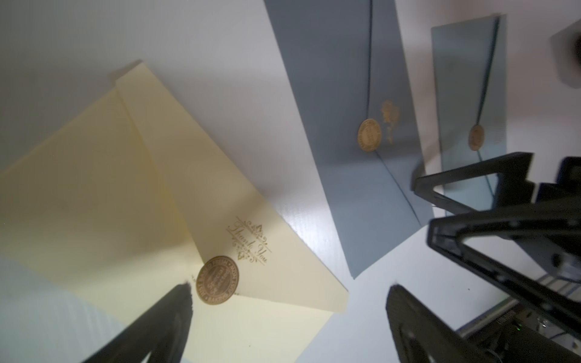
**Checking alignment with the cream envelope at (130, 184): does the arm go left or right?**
left

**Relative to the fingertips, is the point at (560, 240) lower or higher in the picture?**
higher

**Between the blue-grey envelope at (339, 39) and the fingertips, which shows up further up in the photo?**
the blue-grey envelope at (339, 39)

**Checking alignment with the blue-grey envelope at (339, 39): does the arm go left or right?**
right

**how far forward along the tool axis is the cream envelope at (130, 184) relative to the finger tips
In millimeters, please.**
about 42 millimeters

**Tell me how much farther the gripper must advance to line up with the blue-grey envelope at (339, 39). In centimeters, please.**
about 11.8 centimeters

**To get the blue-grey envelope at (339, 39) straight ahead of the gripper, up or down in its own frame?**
up

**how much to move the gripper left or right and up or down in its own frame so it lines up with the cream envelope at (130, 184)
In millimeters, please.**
93 millimeters left, then 33 millimeters up

